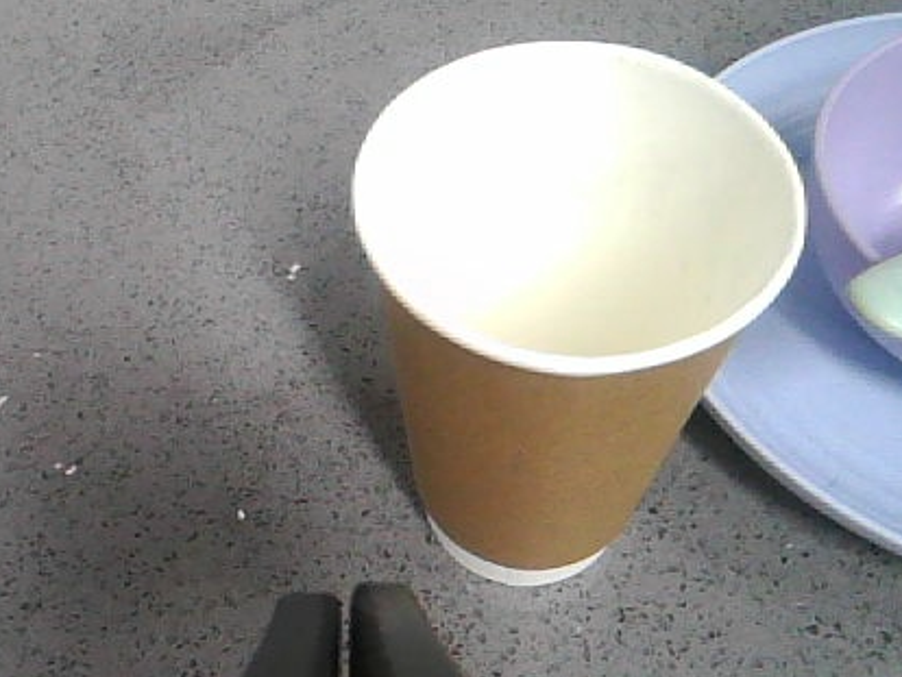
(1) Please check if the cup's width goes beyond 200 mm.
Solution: No
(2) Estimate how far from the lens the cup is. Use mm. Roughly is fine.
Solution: 256
